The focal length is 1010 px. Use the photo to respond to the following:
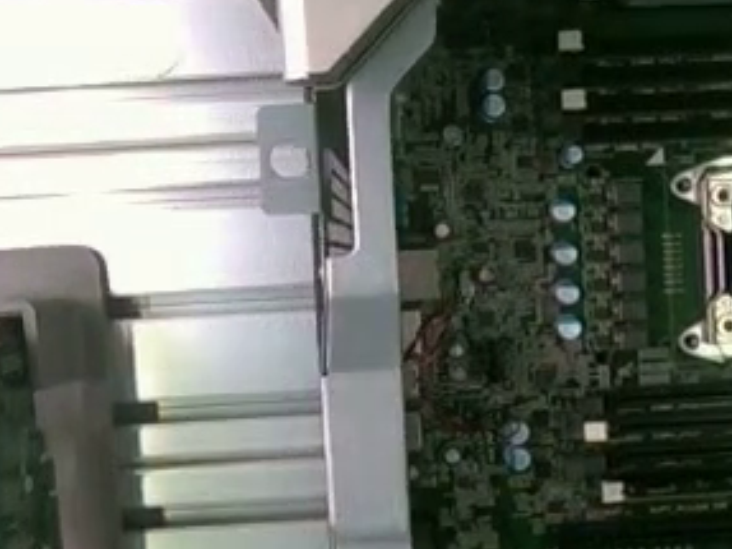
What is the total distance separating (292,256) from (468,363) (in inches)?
3.08

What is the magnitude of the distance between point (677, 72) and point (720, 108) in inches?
0.79

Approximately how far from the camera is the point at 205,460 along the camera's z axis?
383 millimetres

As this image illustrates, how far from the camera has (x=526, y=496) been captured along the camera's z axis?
357 millimetres

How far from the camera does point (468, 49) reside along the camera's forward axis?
35.7cm

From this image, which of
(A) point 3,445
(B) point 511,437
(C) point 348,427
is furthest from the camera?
(B) point 511,437

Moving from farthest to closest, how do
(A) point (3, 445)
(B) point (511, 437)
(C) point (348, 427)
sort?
(B) point (511, 437) → (A) point (3, 445) → (C) point (348, 427)

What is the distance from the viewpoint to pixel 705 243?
34.9 centimetres

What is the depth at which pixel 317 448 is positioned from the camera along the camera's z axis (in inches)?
14.96

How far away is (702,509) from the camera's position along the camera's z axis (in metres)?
0.352

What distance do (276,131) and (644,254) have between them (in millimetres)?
175

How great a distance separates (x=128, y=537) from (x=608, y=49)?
0.827ft

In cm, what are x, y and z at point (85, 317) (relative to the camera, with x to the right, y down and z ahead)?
(-10.2, 1.6, 37.9)

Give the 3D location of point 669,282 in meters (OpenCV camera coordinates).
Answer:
(0.109, 0.003, 0.353)

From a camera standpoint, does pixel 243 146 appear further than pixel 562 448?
Yes

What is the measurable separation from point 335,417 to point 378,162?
0.058m

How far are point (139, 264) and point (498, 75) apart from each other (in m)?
0.150

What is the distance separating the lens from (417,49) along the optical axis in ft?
0.740

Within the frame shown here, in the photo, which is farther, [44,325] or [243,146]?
[243,146]

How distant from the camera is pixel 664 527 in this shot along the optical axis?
13.78 inches

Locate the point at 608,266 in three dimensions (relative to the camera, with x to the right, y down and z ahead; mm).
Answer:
(87, -3, 354)

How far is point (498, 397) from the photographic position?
1.171ft

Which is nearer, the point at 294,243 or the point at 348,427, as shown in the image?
the point at 348,427
